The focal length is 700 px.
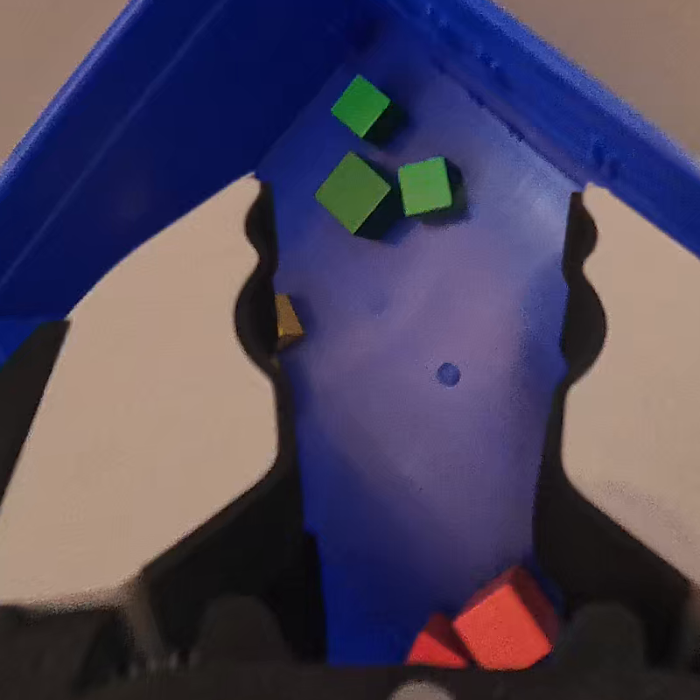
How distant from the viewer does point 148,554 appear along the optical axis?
0.070 meters

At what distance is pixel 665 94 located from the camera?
0.825ft

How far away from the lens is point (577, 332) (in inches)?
4.06

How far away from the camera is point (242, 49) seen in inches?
10.43

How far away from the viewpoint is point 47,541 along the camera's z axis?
2.83 inches

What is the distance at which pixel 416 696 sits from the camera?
56 mm

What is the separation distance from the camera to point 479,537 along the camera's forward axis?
0.945 ft

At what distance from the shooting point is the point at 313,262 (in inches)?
12.37
